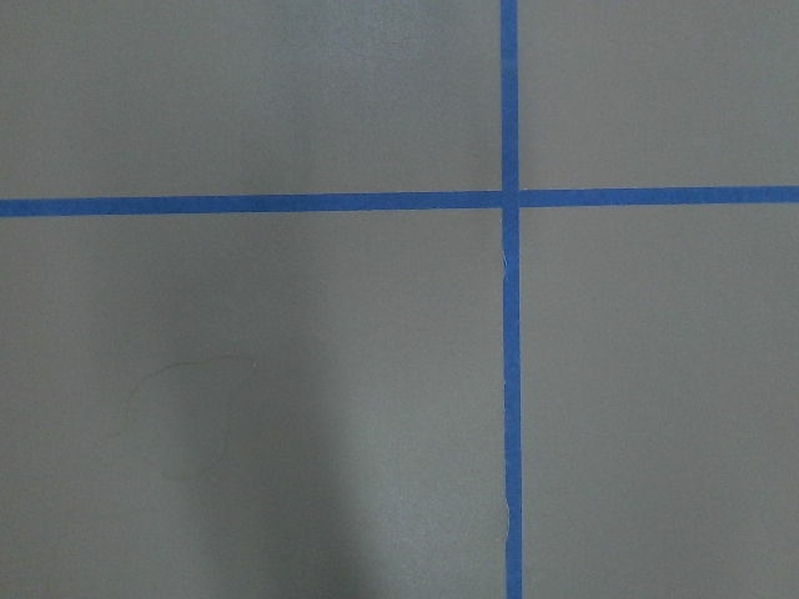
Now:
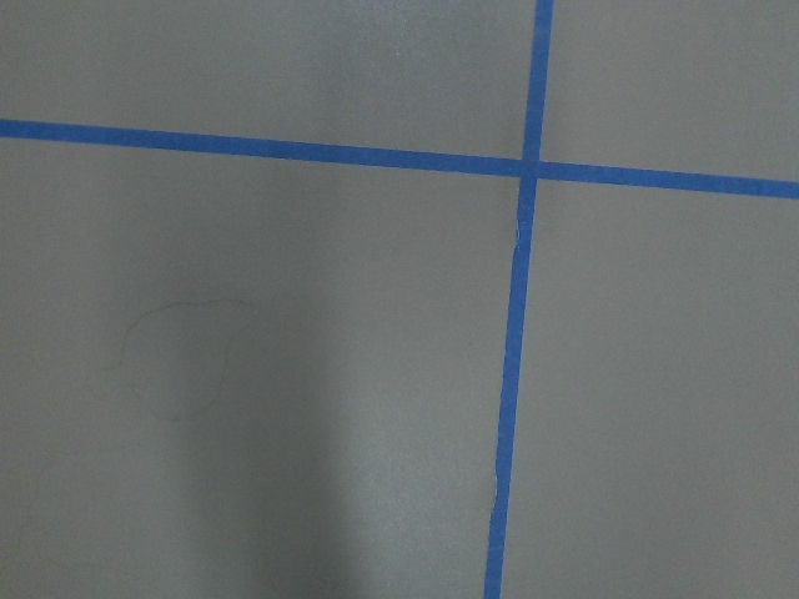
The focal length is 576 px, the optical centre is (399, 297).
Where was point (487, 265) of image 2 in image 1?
[478, 297]
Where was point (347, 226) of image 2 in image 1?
[336, 272]
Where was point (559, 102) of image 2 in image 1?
[534, 131]
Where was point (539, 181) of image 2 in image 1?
[521, 210]
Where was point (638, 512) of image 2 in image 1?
[651, 526]
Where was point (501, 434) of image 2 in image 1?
[508, 463]
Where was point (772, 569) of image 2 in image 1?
[788, 569]
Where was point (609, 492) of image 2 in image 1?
[620, 509]
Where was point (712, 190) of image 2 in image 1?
[692, 202]
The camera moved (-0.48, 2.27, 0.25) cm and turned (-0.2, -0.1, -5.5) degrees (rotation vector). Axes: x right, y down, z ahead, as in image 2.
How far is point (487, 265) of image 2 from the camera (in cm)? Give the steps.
In image 1: (478, 297)
Lens distortion: small
Corrected for the turn = (478, 297) rotated by (0.2, 0.1, 5.5) degrees = (479, 303)
Shift in y = 303 - 265 = 38 px
Pixels from centre = 303 - 297 = 6 px
Depth = (focal length * move down - pixels from centre * move ahead) / shift = (576 * 2.27 - 6 * 0.25) / 38 = (1307.52 - 1.5) / 38 = 1306.02 / 38 = 34.4 cm
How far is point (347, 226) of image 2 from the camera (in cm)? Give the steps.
In image 1: (336, 272)
Lens distortion: small
Corrected for the turn = (336, 272) rotated by (0.2, 0.1, 5.5) degrees = (340, 264)
Shift in y = 264 - 226 = 38 px
Pixels from centre = 264 - 297 = -33 px
Depth = (focal length * move down - pixels from centre * move ahead) / shift = (576 * 2.27 - (-33) * 0.25) / 38 = (1307.52 - (-8.25)) / 38 = 1315.77 / 38 = 34.6 cm
